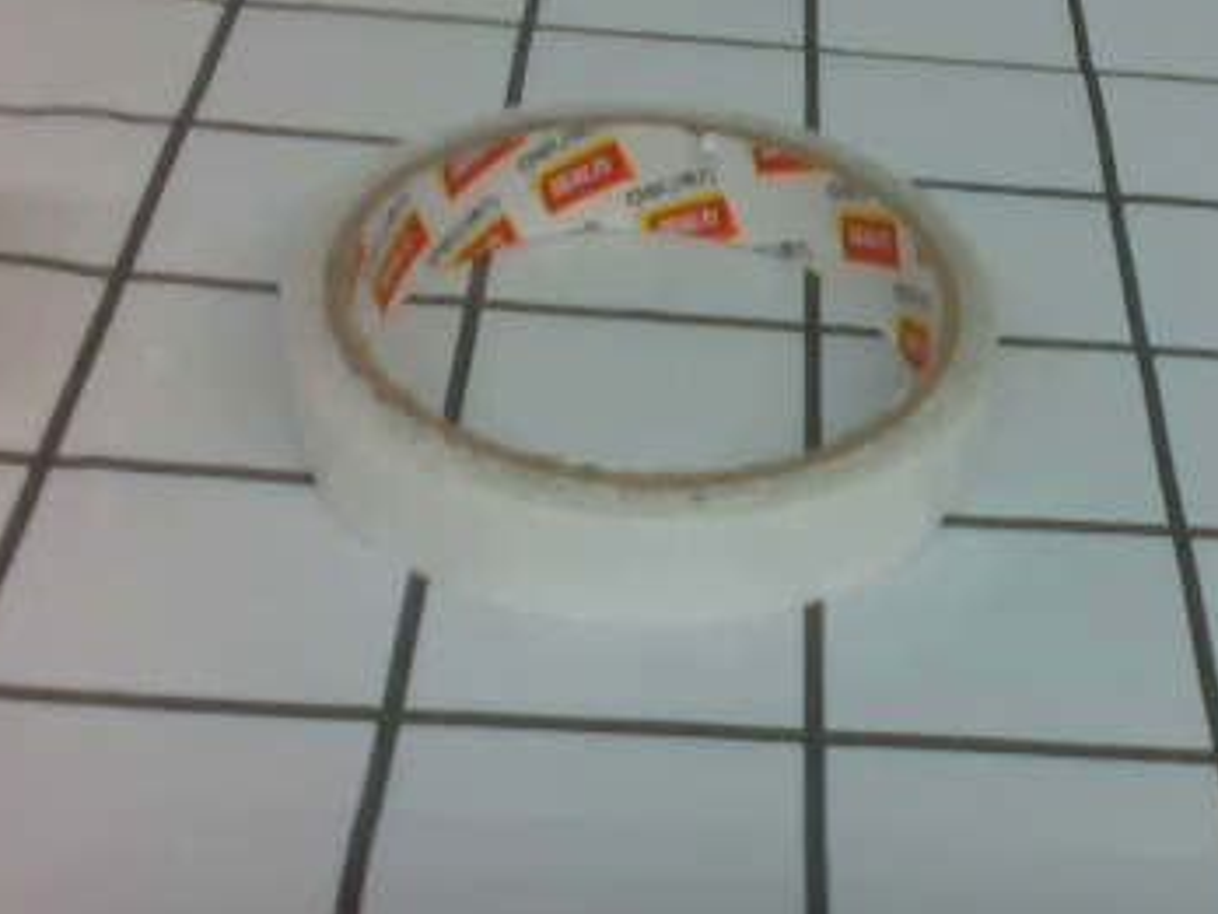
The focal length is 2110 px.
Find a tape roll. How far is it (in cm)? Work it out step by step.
Location: (526, 527)
Edges: (292, 364), (992, 364)
Apparent size = 992 - 292 = 700 px
Real size ≈ 8.9 cm
Distance from the camera = focal length · real size / apparent size = 2110 · 8.9 / 700 = 26.8 cm
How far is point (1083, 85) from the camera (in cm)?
36.6
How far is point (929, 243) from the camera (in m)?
0.297
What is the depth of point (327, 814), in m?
0.228
